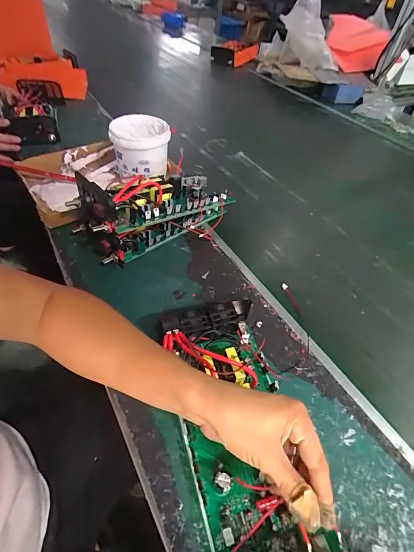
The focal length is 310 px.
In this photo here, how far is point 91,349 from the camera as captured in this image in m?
0.326

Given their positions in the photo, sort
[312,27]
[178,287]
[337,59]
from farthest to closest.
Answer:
[337,59] → [312,27] → [178,287]

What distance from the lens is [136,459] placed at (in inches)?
13.61

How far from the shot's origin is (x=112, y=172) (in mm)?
732

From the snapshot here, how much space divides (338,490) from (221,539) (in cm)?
13.5

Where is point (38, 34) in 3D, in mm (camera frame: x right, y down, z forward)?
(-604, -867, 1110)

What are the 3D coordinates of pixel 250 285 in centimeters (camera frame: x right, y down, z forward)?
(7.5, 1.6, 53.2)

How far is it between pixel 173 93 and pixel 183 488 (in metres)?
1.403

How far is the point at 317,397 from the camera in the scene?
40.2 cm

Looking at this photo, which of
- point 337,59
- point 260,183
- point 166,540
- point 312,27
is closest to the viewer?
point 166,540

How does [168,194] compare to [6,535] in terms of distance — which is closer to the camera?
[6,535]

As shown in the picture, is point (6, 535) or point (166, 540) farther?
point (6, 535)

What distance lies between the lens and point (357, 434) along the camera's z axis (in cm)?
37.6

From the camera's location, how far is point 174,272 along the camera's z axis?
537 millimetres

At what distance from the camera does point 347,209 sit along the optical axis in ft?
3.251

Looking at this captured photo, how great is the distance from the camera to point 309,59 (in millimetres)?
1329

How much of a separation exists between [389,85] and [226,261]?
4.607ft

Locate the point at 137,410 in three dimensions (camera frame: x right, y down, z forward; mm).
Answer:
(-85, 166, 381)

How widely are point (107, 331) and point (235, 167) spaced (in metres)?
0.636

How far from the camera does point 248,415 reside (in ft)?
0.839

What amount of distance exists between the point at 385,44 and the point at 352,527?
5.562ft

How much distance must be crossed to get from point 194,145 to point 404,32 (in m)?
1.069
